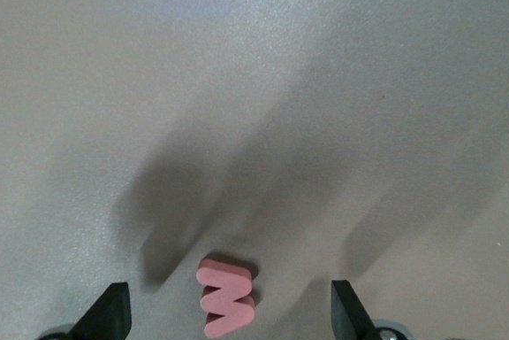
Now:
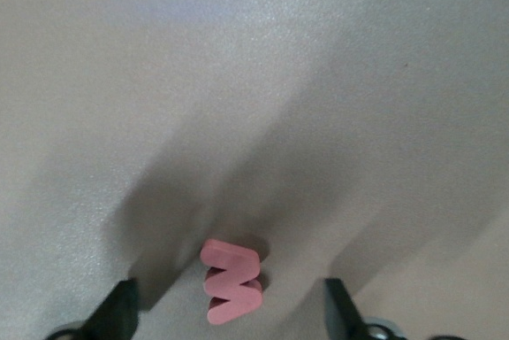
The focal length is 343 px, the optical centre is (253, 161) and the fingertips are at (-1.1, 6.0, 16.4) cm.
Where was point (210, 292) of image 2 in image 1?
[206, 308]
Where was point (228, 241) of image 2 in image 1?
[221, 259]
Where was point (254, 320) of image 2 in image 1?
[248, 333]
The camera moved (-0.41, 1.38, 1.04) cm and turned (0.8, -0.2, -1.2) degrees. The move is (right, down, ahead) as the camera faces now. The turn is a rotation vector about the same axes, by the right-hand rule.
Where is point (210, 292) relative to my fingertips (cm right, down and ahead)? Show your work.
In image 1: (206, 308)
Lens distortion: small
With the camera's turn undone = (206, 308) rotated by (-0.8, 0.2, 1.2) degrees = (204, 313)
Parallax in y = 313 - 292 = 21 px
Pixels from centre = 313 - 161 = 152 px
Depth = (focal length × move down - pixels from centre × move ahead) / parallax = (343 × 1.38 - 152 × 1.04) / 21 = (473.34 - 158.08) / 21 = 315.26 / 21 = 15.0 cm
Right of the camera = (x - centre x) × depth / focal length = (210 - 253) × 15.0 / 343 = -1.9 cm
Down from the camera = (y - centre y) × depth / focal length = (292 - 161) × 15.0 / 343 = 5.7 cm
From the fingertips = (right, down, depth) - fingertips = (-1.9, 5.7, 15.0) - (-1.1, 6.0, 16.4) = (-0.8, -0.3, -1.4) cm
If I closed now, would that point be between the fingertips? yes
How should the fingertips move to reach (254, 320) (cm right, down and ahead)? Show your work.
In image 1: (248, 333)
Lens distortion: small
With the camera's turn undone = (248, 333) rotated by (-0.8, 0.2, 1.2) degrees = (245, 339)
Parallax in y = 339 - 320 = 19 px
Pixels from centre = 339 - 161 = 178 px
Depth = (focal length × move down - pixels from centre × move ahead) / parallax = (343 × 1.38 - 178 × 1.04) / 19 = (473.34 - 185.12) / 19 = 288.22 / 19 = 15.2 cm
Right of the camera = (x - centre x) × depth / focal length = (254 - 253) × 15.2 / 343 = 0.0 cm
Down from the camera = (y - centre y) × depth / focal length = (320 - 161) × 15.2 / 343 = 7.0 cm
From the fingertips = (right, down, depth) - fingertips = (0.0, 7.0, 15.2) - (-1.1, 6.0, 16.4) = (1.1, 1.0, -1.2) cm
If I closed now, would that point be between the fingertips? yes
